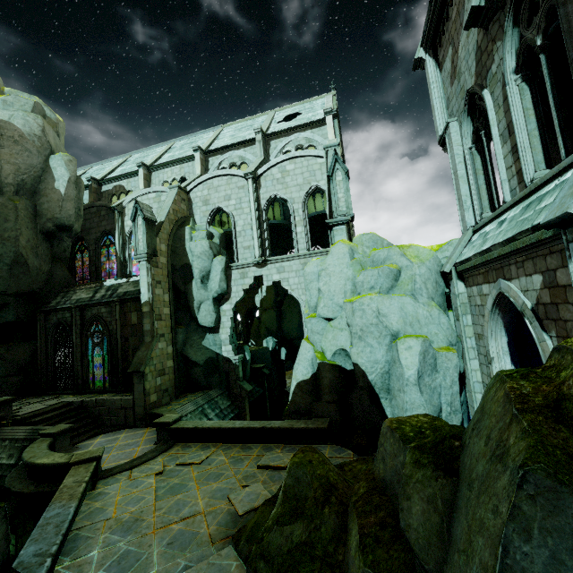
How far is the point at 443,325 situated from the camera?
10.4 metres

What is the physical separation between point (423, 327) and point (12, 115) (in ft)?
93.1

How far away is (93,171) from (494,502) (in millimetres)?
42516

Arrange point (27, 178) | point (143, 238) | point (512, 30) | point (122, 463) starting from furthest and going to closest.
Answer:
point (27, 178)
point (143, 238)
point (122, 463)
point (512, 30)

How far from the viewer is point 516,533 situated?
212 cm

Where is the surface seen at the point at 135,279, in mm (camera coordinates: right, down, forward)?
(-10177, -453, 19328)

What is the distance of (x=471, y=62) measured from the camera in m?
9.29

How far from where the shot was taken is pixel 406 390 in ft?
30.8

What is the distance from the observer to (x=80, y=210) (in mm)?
22328

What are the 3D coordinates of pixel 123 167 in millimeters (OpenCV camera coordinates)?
(-17689, -12842, 31016)

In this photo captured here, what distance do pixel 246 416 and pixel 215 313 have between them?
24.2 ft

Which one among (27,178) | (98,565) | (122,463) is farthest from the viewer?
(27,178)

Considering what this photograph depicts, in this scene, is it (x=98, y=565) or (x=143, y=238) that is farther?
(x=143, y=238)

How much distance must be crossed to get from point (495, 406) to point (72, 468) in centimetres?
1278

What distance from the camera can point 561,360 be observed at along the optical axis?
3.14 m

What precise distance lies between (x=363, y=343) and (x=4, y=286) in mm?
22251

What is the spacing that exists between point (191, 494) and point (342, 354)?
7.24m

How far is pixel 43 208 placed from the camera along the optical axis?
2009cm

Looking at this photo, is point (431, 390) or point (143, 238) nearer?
point (431, 390)

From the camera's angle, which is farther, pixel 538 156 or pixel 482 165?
pixel 482 165

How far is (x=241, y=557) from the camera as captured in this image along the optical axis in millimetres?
6012

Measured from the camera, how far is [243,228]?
2083 cm

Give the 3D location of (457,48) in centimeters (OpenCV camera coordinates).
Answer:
(608, -848, 1022)
